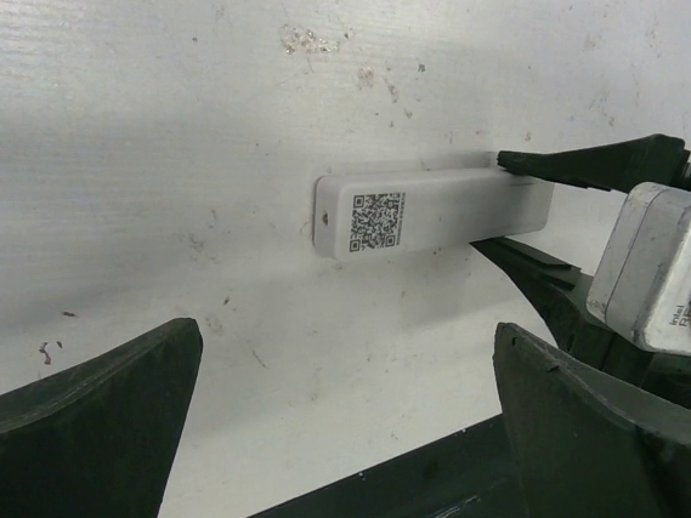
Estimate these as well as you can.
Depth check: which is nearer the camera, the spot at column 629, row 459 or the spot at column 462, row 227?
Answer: Of the spot at column 629, row 459 and the spot at column 462, row 227, the lower depth value goes to the spot at column 629, row 459.
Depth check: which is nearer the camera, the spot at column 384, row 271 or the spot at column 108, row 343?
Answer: Of the spot at column 384, row 271 and the spot at column 108, row 343, the lower depth value goes to the spot at column 108, row 343.
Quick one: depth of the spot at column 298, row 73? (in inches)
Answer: The range from the camera to the spot at column 298, row 73 is 9 inches.
